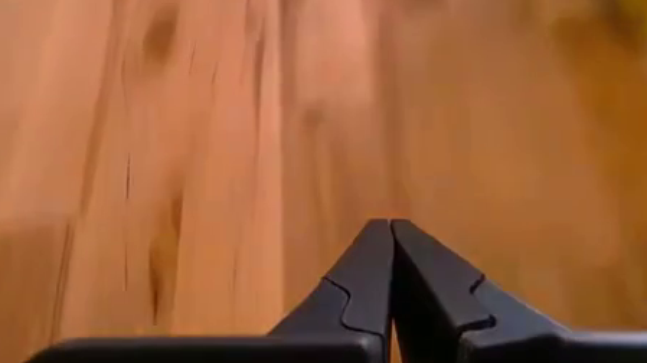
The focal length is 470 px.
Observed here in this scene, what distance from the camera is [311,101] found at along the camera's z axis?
221 millimetres

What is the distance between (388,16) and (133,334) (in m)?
0.186

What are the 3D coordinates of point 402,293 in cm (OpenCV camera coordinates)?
(1.5, 2.1, 8.7)

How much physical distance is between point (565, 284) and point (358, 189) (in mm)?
87

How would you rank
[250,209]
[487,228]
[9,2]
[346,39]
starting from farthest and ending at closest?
[9,2] > [346,39] > [250,209] > [487,228]

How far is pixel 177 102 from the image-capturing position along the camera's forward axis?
0.766 feet

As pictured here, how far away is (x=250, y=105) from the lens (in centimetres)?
22.6

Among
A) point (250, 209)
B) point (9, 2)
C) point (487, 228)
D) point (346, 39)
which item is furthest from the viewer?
point (9, 2)

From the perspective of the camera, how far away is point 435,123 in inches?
8.11

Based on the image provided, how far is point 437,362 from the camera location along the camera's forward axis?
0.070 meters

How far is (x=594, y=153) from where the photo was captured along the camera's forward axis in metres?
0.188

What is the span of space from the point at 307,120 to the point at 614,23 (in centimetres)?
15.3

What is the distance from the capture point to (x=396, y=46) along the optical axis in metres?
0.227

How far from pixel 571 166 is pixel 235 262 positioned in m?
0.143

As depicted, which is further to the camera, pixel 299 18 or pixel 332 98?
pixel 299 18

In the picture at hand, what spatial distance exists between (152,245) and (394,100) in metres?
0.124

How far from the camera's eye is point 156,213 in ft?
0.689

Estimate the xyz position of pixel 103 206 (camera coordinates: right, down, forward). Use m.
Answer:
(-0.099, 0.011, 0.216)

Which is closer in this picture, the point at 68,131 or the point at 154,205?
the point at 154,205

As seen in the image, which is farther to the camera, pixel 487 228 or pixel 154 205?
pixel 154 205

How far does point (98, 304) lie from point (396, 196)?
12.9 centimetres

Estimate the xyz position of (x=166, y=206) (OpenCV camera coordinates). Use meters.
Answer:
(-0.069, 0.011, 0.211)

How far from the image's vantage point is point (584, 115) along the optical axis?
0.196m
